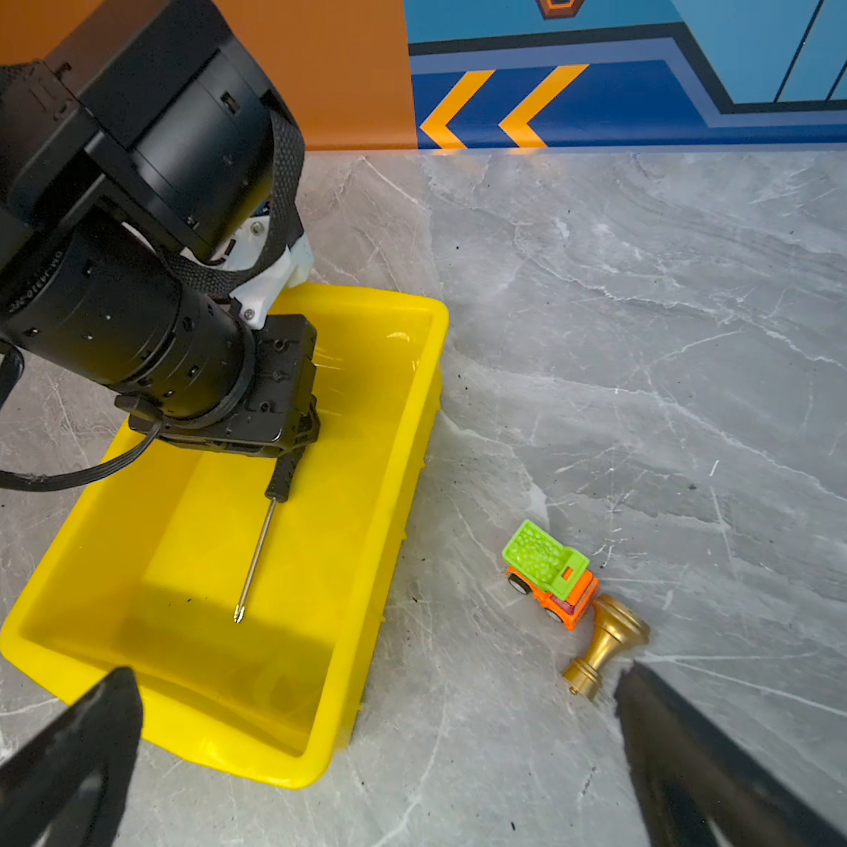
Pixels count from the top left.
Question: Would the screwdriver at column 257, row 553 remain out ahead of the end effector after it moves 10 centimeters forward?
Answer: yes

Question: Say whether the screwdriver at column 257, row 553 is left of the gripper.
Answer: yes

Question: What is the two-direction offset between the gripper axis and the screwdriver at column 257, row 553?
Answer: left: 8.0 centimeters, down: 11.8 centimeters

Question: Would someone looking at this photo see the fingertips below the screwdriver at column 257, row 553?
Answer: yes

